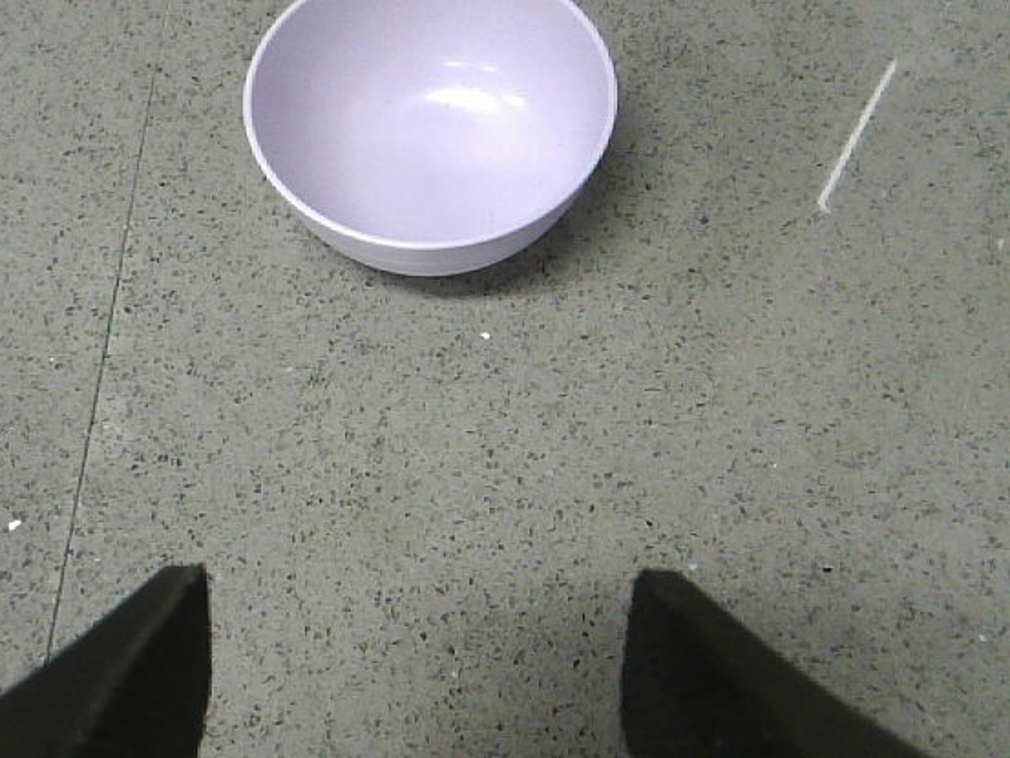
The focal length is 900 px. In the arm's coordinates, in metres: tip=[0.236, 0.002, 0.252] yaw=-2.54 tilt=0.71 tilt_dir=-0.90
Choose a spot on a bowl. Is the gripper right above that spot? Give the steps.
Bowl: at (428, 130)
Spot straight below the gripper: (447, 688)
Gap right in the image ≈ -0.008 m
Gap up in the image ≈ 0.220 m
Image right, in the arm's axes = (cos(yaw), sin(yaw)) = (cos(-2.54), sin(-2.54)) = (-0.824, -0.566)
Image up, in the arm's axes = (-sin(yaw), cos(yaw)) = (0.566, -0.824)
Move = gap right × image right + gap up × image up = -0.008 × (-0.824, -0.566) + 0.220 × (0.566, -0.824) = (0.131, -0.177) m
Target = tip + move = (0.236, 0.002) + (0.131, -0.177) = (0.367, -0.175) m
Distance to move = √(0.131² + (-0.177)²) = 0.220 m
Lined up (within 0.02 m)? 0.220 ≥ 0.02, so no
